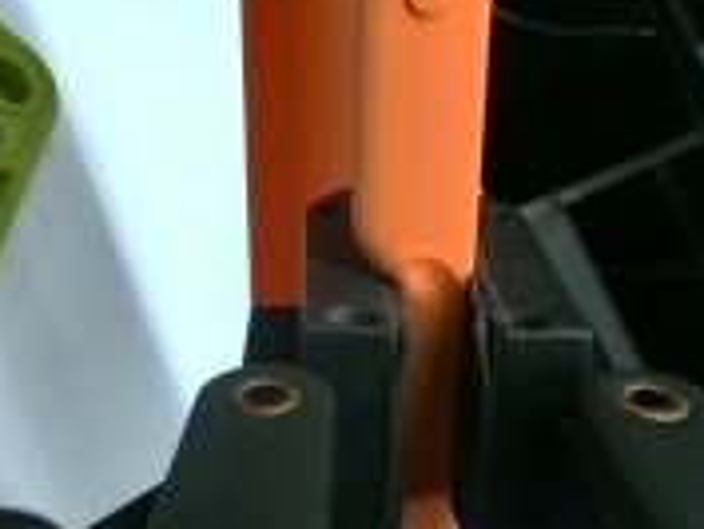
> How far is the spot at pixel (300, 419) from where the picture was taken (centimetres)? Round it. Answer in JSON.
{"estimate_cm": 7}
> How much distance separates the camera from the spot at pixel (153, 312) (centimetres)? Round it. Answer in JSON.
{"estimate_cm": 22}
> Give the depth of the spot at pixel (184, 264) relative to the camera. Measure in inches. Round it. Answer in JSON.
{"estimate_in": 9}
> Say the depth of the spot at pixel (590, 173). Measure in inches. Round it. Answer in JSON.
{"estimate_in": 64}
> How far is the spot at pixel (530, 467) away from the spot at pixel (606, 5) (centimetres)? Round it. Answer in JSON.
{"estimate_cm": 147}
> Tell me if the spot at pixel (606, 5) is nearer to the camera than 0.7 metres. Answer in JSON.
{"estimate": false}
